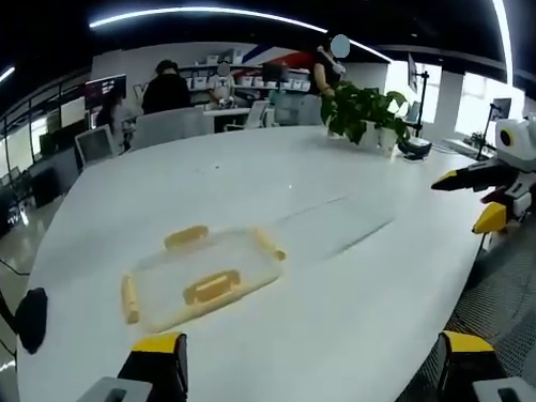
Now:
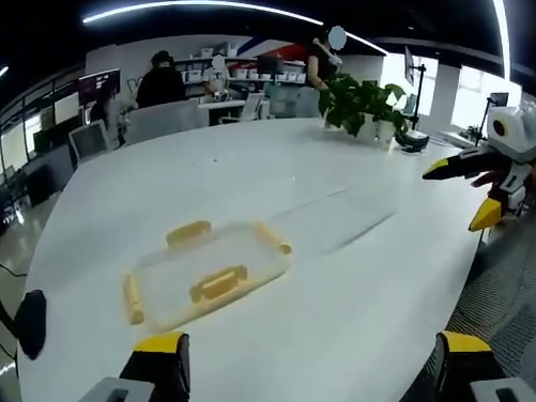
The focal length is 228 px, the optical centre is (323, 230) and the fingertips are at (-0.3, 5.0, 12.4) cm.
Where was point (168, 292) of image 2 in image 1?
[163, 293]
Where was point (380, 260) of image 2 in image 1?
[377, 266]
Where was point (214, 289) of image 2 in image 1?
[207, 292]
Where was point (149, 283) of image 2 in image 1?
[146, 285]
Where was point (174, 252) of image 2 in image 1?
[172, 255]
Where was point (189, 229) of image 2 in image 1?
[188, 233]
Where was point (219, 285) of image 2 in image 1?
[212, 289]
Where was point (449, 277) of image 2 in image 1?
[448, 283]
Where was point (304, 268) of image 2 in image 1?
[298, 274]
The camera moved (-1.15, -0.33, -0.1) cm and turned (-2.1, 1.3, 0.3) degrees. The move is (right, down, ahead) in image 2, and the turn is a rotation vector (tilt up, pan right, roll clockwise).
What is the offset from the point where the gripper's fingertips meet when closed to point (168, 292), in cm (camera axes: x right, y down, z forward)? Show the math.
In image 1: (163, 293)
Lens distortion: too large to triangulate
Depth ≈ 19.4 cm
Right of the camera ≈ -16.4 cm
Down from the camera ≈ 6.5 cm
From the fingertips = (right, down, depth) - fingertips = (-16.4, 6.5, 19.4) - (-0.3, 5.0, 12.4) = (-16.1, 1.5, 7.0) cm
Between the fingers? no
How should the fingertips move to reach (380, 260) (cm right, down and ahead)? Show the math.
In image 1: (377, 266)
Lens distortion: small
Corrected for the turn = (377, 266) rotated by (2.1, -1.3, -0.3) degrees = (371, 257)
Shift in x = 371 - 380 = -9 px, too small to triangulate
Depth ≈ 28.6 cm
Right of the camera ≈ 7.4 cm
Down from the camera ≈ 3.8 cm
From the fingertips = (right, down, depth) - fingertips = (7.4, 3.8, 28.6) - (-0.3, 5.0, 12.4) = (7.7, -1.2, 16.2) cm
Between the fingers? no
